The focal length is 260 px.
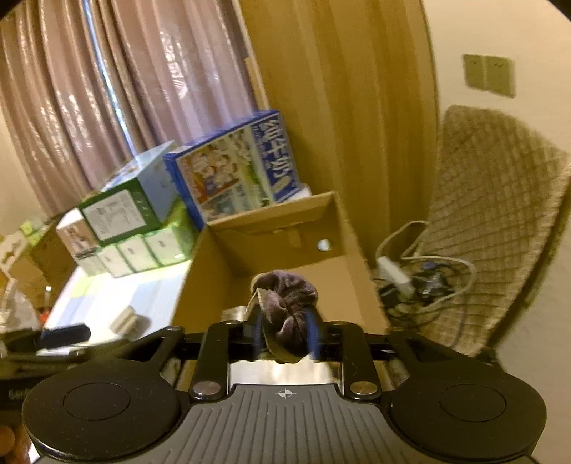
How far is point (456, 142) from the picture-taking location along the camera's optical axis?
0.54m

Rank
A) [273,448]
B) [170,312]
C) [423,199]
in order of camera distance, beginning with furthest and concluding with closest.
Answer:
[423,199]
[170,312]
[273,448]

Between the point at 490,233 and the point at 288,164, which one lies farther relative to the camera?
the point at 288,164

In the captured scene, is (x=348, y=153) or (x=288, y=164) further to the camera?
(x=348, y=153)

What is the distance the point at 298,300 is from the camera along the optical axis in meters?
0.14

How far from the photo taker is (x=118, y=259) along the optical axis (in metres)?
0.57

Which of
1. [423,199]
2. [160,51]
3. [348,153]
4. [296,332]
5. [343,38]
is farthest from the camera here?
[160,51]

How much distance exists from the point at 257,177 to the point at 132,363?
58.0 centimetres

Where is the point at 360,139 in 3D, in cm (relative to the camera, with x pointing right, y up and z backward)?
(21.3, 30.3, -68.9)

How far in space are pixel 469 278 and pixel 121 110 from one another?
1764mm

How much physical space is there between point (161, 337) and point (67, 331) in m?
0.19

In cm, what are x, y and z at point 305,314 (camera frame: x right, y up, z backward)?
(1.0, -3.2, -12.5)

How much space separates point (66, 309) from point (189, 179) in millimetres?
528

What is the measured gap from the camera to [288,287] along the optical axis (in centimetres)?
14.9

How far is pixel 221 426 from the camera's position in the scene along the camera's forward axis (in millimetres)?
44

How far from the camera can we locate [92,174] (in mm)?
1364

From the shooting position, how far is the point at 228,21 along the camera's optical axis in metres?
1.00

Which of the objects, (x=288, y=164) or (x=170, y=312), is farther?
(x=288, y=164)

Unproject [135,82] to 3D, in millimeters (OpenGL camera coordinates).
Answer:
(-841, 926, -1123)

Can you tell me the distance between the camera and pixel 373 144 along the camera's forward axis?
703 mm

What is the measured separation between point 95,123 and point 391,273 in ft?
5.70

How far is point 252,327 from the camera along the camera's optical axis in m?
0.10

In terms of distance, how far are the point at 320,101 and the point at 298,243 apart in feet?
1.36
